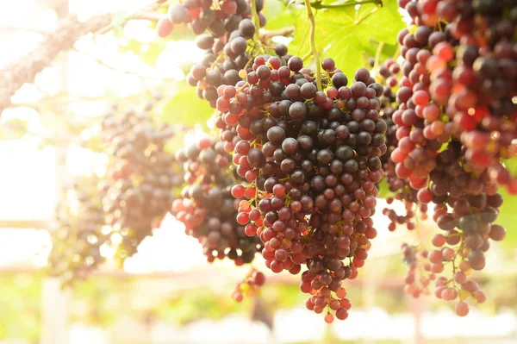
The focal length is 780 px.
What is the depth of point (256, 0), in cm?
84.4
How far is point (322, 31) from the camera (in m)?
0.882
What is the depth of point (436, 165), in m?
0.627
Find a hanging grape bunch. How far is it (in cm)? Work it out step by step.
Pixel: (307, 170)
Edges: (289, 59), (330, 320)
Span in the image = √((330 − 289)² + (320 − 59)²) = 264 px
Real span ≈ 23.5 cm
Depth = focal length × real span ÷ span in the image = 780 × 23.5 ÷ 264 = 69.4 cm
